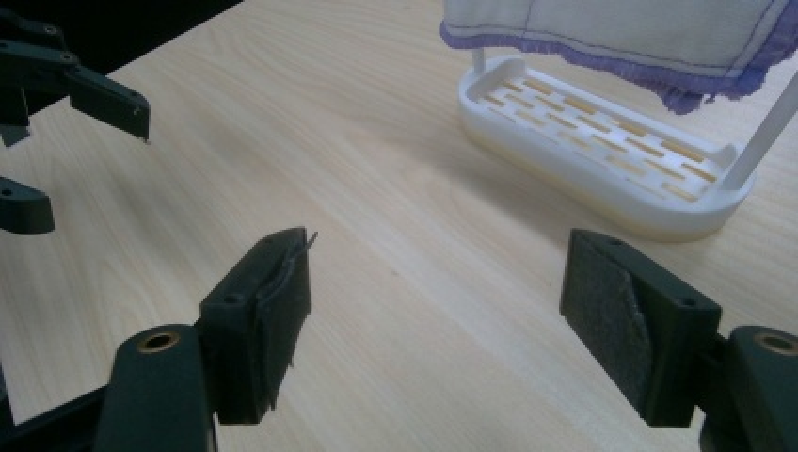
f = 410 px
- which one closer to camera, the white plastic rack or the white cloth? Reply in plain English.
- the white cloth
